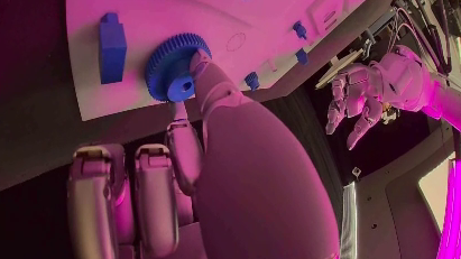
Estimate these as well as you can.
1. What's the depth of the blue block in this frame (inches)?
Looks like 2.3 inches.
2. What is the longest measurement of the blue block (inches)?
1.3 inches, roughly.
